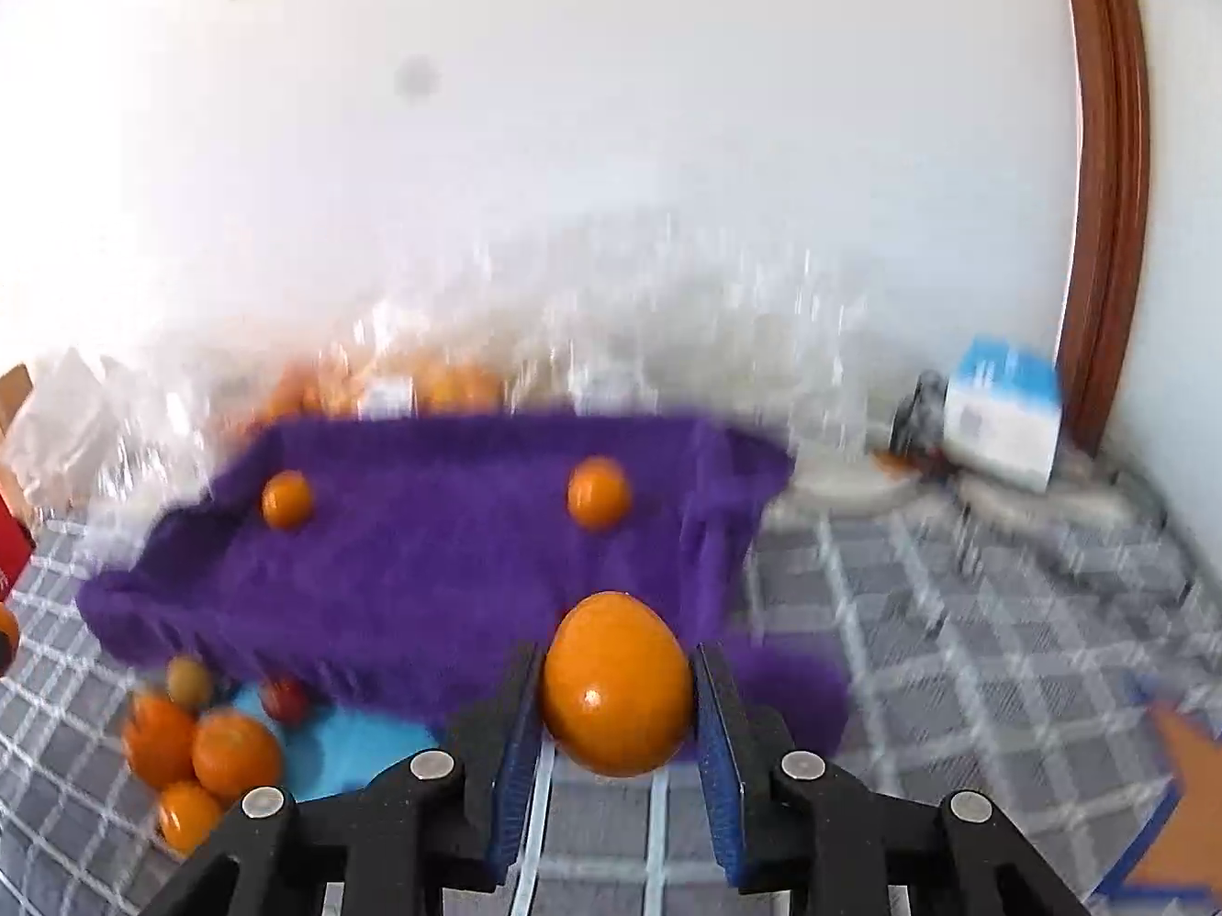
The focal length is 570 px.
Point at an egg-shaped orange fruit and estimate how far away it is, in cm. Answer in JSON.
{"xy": [618, 678], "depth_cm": 10.3}
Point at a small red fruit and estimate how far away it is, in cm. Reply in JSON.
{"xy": [286, 703], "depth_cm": 20.2}
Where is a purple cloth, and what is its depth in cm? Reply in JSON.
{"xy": [440, 550], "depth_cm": 29.5}
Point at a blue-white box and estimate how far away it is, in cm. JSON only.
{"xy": [1001, 409], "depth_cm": 31.5}
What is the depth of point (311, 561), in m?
0.292
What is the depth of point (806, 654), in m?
0.188
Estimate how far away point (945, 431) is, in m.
0.352
